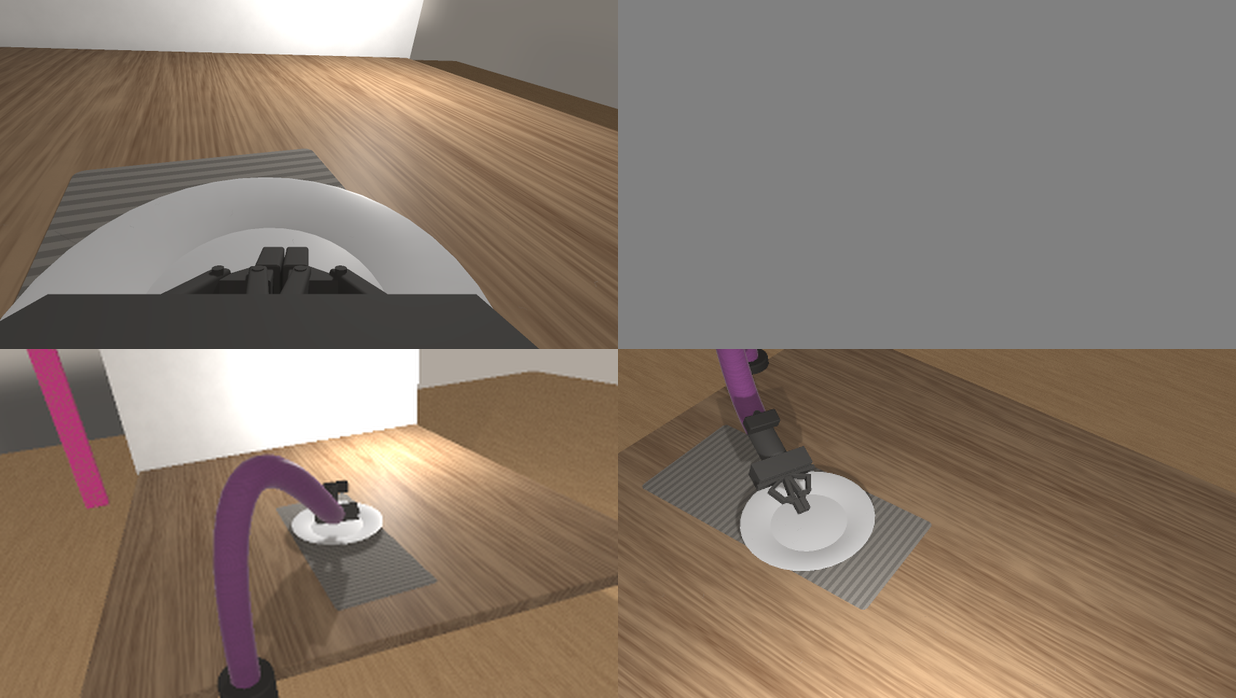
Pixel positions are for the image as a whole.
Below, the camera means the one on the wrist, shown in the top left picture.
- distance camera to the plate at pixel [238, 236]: 209 mm.
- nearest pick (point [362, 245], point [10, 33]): Point [362, 245].
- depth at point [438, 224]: 246 mm.
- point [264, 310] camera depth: 65 mm.
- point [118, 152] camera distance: 302 mm.
